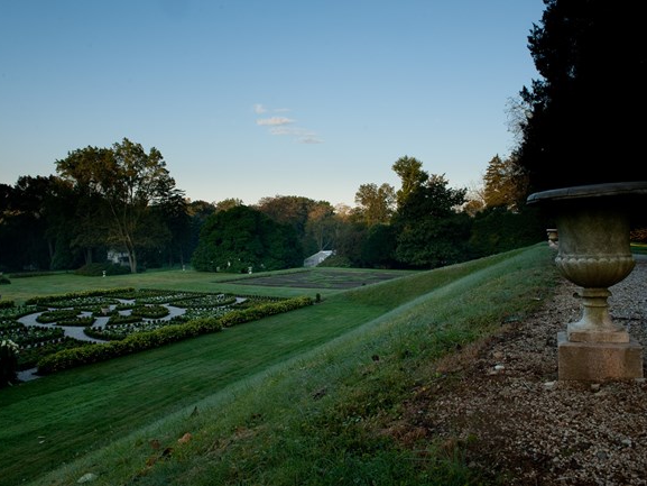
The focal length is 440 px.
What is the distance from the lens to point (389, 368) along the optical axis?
17.2 ft

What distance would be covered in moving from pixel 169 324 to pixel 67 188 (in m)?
52.9

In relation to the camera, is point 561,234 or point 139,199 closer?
point 561,234

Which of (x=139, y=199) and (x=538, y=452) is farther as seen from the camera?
(x=139, y=199)

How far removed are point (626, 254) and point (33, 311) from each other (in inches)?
1128

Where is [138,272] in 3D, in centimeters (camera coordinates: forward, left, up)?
(6146, 2542, -402)

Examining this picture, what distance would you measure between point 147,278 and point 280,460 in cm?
4671

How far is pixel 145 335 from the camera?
1620cm

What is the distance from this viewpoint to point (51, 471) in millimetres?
6906

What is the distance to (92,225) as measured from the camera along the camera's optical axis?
190 ft

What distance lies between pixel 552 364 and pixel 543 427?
4.12ft

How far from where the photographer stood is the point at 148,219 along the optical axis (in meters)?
59.7

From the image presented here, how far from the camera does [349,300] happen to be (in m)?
27.0

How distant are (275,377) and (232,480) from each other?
4.41 metres

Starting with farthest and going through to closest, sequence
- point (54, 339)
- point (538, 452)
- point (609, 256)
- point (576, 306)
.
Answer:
point (54, 339) > point (576, 306) > point (609, 256) > point (538, 452)

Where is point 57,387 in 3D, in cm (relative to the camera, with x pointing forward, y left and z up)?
(1184, 701, -382)

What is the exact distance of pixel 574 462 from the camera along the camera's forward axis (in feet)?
9.40

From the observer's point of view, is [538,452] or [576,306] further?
[576,306]

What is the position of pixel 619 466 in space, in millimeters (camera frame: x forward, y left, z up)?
(2787, -1879, -1417)

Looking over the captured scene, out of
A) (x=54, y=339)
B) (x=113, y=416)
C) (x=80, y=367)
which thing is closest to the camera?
(x=113, y=416)

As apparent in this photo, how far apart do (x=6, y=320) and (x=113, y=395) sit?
15334mm

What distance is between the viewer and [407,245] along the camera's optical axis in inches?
2123

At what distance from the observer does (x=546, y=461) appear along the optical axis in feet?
9.53
